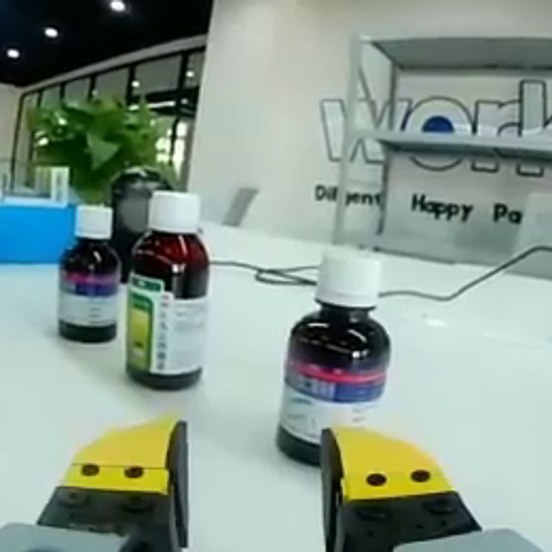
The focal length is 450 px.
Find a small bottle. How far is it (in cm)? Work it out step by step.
Position in the image: (339, 356)
Opposite edges: (289, 350), (385, 367)
Size in the image = √((385 - 289)² + (367 - 350)²) = 97 px
True size ≈ 4.3 cm
Distance from the camera = focal length × true size / size in the image = 450 × 4.3 / 97 = 19.9 cm
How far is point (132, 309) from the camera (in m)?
0.245
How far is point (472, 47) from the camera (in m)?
2.189
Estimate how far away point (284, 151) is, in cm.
328.9
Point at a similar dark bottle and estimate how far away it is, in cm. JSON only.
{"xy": [89, 271], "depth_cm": 30.6}
